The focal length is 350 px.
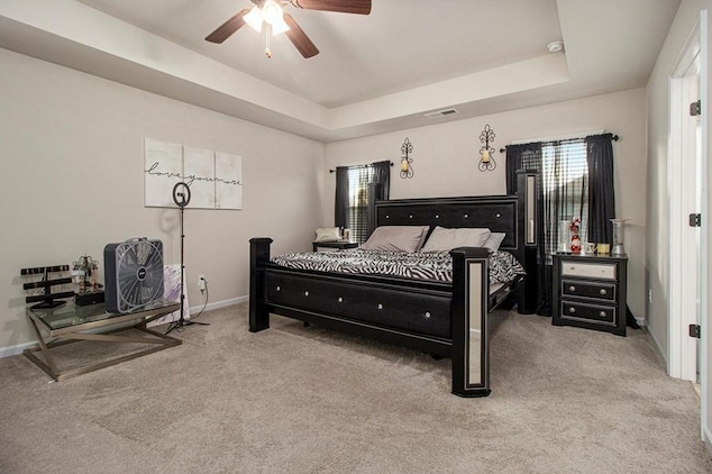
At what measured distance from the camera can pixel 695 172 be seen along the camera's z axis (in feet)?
7.98

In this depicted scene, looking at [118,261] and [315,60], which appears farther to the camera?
[315,60]

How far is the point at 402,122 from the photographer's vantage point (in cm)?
491

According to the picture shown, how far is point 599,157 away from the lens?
12.5 ft

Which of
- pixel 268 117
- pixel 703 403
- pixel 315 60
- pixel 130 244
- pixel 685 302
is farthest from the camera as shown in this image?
pixel 268 117

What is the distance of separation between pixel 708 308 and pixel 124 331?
4.45 metres

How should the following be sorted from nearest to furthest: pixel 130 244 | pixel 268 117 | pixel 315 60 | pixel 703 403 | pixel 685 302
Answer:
1. pixel 703 403
2. pixel 685 302
3. pixel 130 244
4. pixel 315 60
5. pixel 268 117

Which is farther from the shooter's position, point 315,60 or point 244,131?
point 244,131

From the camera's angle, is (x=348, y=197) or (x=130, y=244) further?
(x=348, y=197)

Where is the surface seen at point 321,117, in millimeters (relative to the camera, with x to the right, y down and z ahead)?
(-502, -1755, 5123)

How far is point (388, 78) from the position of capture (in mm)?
4145

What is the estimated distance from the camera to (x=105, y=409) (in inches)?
80.7

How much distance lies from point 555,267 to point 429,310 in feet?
6.59

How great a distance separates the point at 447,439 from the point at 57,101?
409 centimetres

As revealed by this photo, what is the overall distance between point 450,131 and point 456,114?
0.37 meters

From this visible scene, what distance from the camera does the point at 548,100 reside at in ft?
13.4

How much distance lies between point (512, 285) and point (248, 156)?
372 cm

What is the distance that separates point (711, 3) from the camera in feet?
5.76

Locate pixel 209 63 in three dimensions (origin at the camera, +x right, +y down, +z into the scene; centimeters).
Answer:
(-154, -182, 367)

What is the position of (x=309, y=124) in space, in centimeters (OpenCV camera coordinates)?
(-66, -161, 497)

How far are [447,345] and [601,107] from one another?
11.2 ft

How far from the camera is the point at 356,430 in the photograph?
6.01 feet

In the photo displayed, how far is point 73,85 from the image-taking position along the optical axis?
322cm
